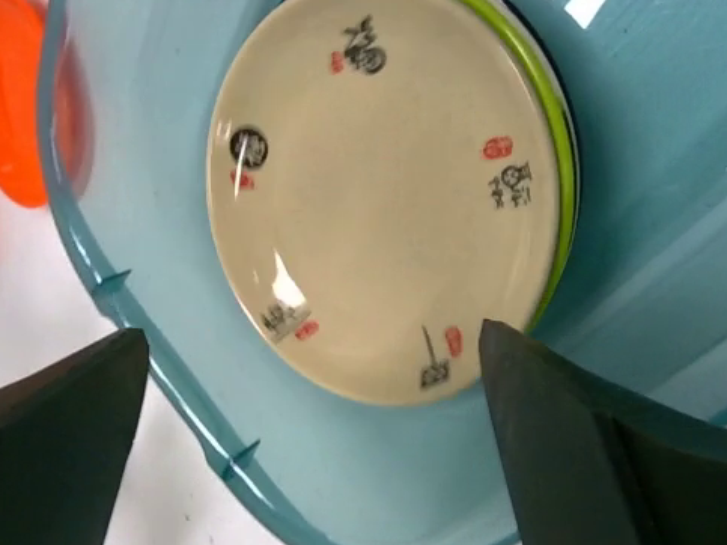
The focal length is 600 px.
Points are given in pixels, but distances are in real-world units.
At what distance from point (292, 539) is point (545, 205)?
14.9 centimetres

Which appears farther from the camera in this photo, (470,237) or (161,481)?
(161,481)

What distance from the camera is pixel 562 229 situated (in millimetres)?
184

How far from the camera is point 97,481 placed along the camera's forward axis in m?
0.116

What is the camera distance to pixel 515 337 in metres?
0.129

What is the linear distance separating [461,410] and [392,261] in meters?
0.083

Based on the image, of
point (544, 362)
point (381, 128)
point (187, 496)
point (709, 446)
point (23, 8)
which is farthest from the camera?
point (187, 496)

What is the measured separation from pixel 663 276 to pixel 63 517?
7.30 inches

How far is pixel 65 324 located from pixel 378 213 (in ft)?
1.156

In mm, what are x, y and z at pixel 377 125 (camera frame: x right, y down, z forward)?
(5, -53, 214)

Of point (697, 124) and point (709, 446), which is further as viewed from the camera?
point (697, 124)

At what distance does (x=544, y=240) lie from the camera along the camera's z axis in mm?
183

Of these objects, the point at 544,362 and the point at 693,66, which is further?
the point at 693,66

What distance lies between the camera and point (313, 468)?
1.091 ft

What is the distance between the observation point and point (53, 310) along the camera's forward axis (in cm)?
47.4

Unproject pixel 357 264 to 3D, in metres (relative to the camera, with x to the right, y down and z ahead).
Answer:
(-0.002, -0.003, 0.232)

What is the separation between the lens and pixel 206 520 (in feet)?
1.361

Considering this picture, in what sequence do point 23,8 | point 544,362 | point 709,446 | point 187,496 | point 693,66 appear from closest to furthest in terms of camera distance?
1. point 709,446
2. point 544,362
3. point 693,66
4. point 23,8
5. point 187,496

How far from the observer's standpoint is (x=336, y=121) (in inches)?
8.77

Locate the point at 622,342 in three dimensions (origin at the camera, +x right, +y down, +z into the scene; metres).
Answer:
(0.091, 0.025, 0.214)

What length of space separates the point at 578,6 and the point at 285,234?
135 mm

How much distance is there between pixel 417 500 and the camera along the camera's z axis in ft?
0.960

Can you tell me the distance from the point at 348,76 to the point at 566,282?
0.357ft
